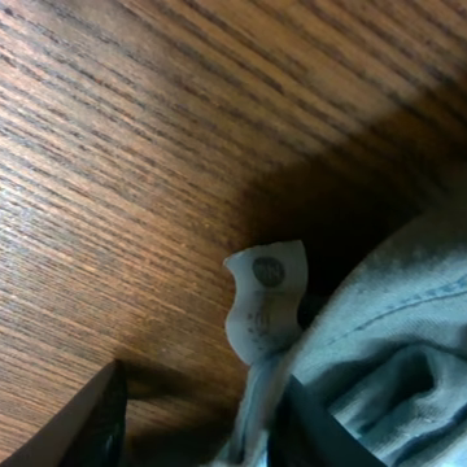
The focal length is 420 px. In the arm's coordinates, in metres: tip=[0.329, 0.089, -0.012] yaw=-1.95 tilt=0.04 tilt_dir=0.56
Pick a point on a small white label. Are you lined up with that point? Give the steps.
Small white label: pixel (262, 292)
Spot straight below the gripper: (195, 376)
Offset right in the image: about 0.013 m
Offset up in the image: about 0.026 m
Image right, in the arm's axes = (cos(yaw), sin(yaw)) = (cos(-1.95), sin(-1.95)) = (-0.370, -0.929)
Image up, in the arm's axes = (-sin(yaw), cos(yaw)) = (0.929, -0.370)
Move = offset right * image right + offset up * image up = 0.013 * (-0.370, -0.929) + 0.026 * (0.929, -0.370) = (0.019, -0.022) m
New position = tip + move = (0.329, 0.089) + (0.019, -0.022) = (0.348, 0.067) m
Distance to move = sqrt(0.019^2 + (-0.022)^2) = 0.029 m
Lined up (within 0.02 m)? 0.029 >= 0.02, so no
